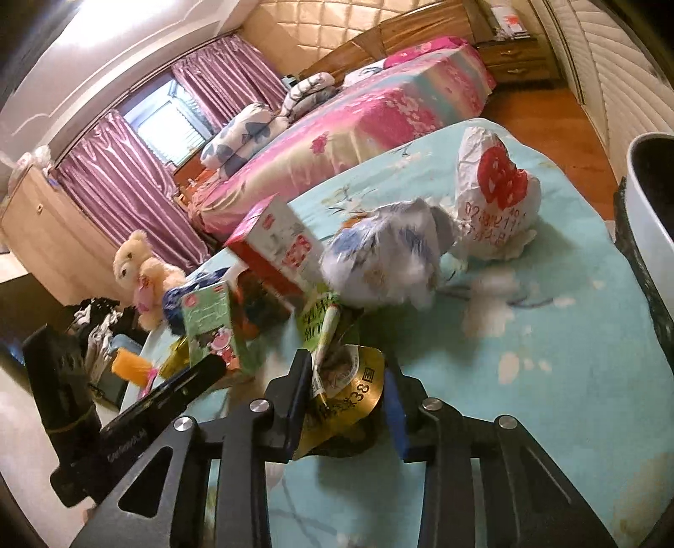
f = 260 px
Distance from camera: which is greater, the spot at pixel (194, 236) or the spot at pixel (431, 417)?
The farther one is the spot at pixel (194, 236).
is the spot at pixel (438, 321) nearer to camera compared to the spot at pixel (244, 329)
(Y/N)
Y
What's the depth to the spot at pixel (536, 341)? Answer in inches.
Around 3.6 in.
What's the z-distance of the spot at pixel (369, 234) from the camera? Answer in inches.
The depth is 4.2 in.
